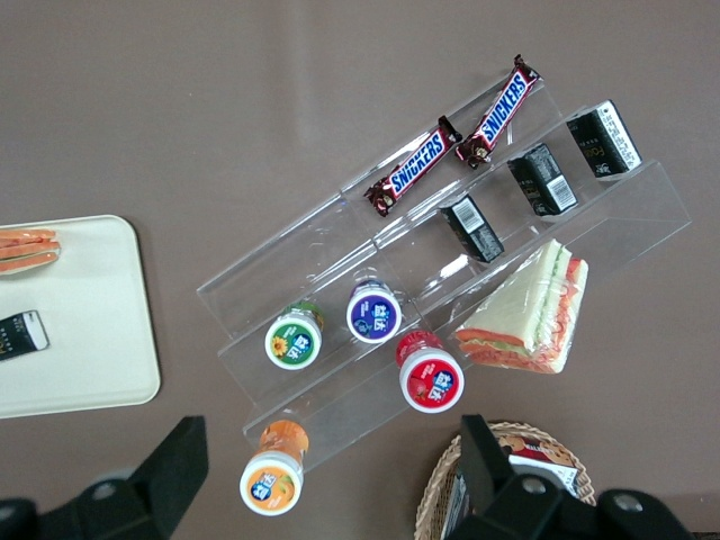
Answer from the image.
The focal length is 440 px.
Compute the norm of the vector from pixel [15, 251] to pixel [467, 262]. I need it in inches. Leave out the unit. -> 22.8
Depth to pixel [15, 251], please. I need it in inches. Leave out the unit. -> 21.0
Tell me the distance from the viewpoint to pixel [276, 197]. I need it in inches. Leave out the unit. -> 23.0
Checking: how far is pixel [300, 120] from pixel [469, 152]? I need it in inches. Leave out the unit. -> 8.8
